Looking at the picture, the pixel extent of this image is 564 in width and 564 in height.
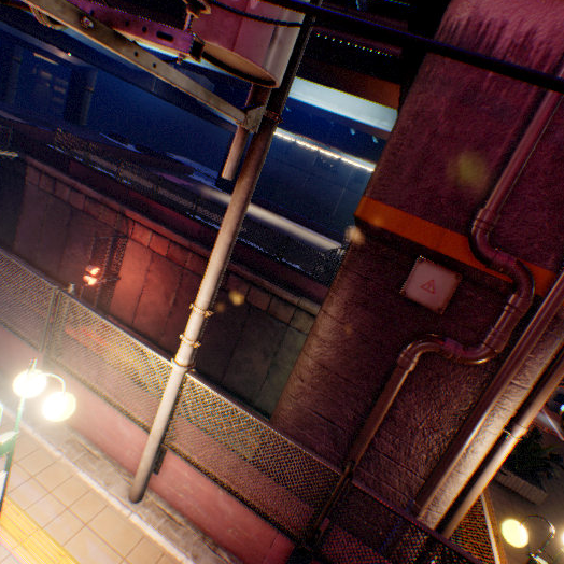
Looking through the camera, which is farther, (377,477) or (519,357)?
(377,477)

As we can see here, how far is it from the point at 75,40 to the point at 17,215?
423 inches

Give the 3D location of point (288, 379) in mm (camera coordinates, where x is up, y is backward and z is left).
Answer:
(-1661, -5984, -127)

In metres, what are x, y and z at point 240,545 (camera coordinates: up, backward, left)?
(-3.55, -4.80, 0.56)

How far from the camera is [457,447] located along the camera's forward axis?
15.3 ft

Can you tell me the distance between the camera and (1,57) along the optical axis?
49.6m

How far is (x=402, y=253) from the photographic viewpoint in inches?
191

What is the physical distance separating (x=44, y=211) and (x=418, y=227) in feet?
74.0

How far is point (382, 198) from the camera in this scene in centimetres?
480

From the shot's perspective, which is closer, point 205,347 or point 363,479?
point 363,479

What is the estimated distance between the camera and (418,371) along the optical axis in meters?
5.03

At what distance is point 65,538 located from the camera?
436 cm

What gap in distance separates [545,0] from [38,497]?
8.69m

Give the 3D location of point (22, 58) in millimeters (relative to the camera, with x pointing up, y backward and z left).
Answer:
(33002, -50283, 38224)

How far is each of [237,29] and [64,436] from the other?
6.08 m

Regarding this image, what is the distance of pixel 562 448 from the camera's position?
11.4m

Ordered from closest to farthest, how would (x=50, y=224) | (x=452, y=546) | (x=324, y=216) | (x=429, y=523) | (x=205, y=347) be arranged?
(x=452, y=546), (x=429, y=523), (x=205, y=347), (x=50, y=224), (x=324, y=216)

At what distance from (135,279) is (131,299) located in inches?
46.5

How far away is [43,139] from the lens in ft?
83.6

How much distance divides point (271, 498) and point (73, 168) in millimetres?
20921

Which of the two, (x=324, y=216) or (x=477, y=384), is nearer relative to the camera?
(x=477, y=384)

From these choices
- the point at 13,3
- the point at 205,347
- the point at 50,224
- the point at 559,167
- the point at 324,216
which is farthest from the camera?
the point at 324,216

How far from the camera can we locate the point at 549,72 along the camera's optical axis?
3.88 m
